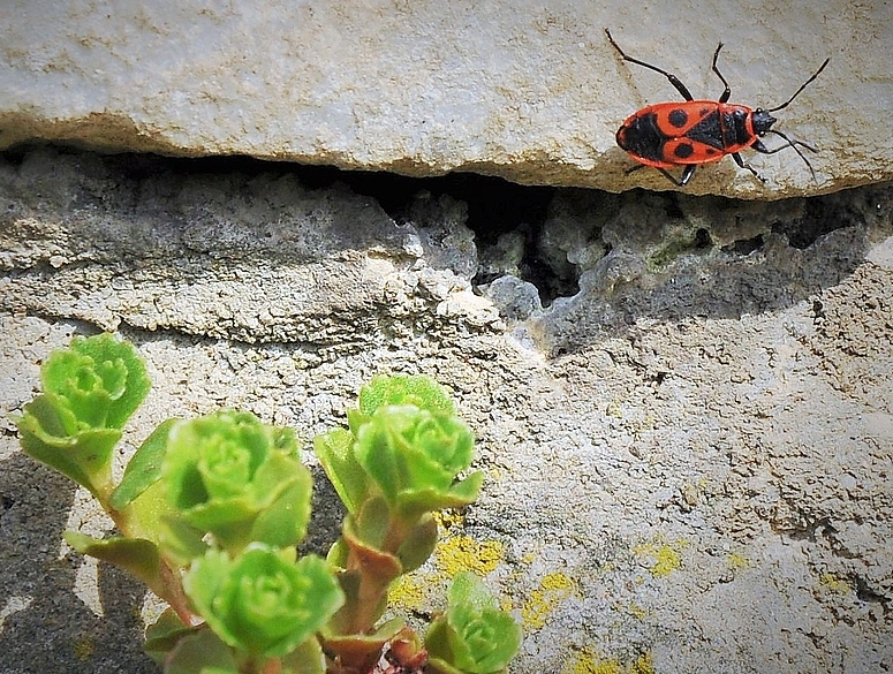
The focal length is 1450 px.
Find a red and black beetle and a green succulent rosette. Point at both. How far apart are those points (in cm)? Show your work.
Red and black beetle: at (699, 128), depth: about 10.3 cm
Green succulent rosette: at (84, 408), depth: about 8.9 cm
Gap in the image plane: about 4.4 cm
Depth gap = 10.3 - 8.9 = 1.4 cm
Total distance = sqrt(gap in the image plane^2 + depth gap^2) = sqrt(4.4^2 + 1.4^2) = 4.6 cm
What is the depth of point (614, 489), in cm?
10.6
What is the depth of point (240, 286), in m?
0.104
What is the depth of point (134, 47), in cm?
9.7
